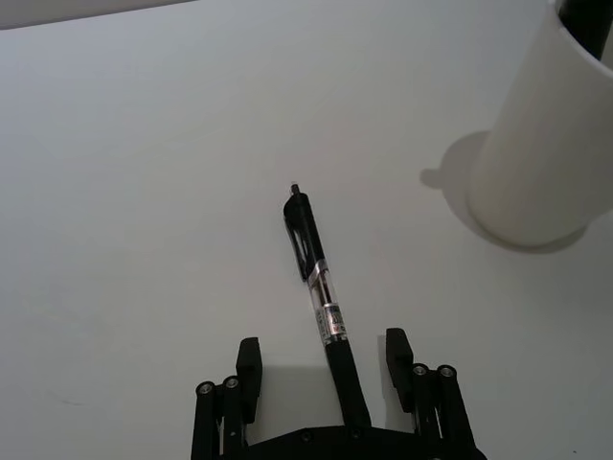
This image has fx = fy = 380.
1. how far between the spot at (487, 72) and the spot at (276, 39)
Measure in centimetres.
16
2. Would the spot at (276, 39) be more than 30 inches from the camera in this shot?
no
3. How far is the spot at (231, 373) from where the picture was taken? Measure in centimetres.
18
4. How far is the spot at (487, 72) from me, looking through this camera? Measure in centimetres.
28
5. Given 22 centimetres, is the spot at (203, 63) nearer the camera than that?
no
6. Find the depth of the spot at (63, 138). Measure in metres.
0.24
